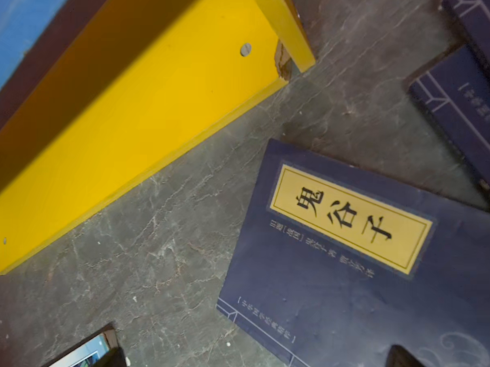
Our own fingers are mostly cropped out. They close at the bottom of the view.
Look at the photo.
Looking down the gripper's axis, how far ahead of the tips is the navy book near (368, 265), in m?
0.067 m.
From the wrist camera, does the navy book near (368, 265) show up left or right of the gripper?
Right.
